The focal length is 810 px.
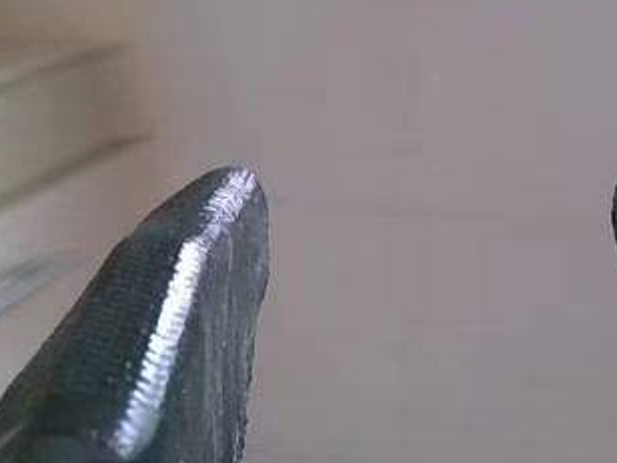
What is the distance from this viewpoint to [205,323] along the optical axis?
71 mm

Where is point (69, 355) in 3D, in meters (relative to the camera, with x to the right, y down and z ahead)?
(-0.018, 0.009, 0.065)

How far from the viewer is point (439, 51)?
474 millimetres

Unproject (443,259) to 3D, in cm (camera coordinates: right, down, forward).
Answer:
(8.9, 1.8, 53.1)

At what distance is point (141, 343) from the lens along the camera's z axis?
65 millimetres

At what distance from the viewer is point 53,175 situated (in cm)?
54.2

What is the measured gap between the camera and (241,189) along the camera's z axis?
0.302ft

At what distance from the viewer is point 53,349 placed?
0.220ft

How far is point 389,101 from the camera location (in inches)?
19.84

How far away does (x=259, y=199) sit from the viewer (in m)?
0.10

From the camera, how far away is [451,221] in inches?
20.36

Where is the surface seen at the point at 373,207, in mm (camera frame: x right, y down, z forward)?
(44, -17, 541)
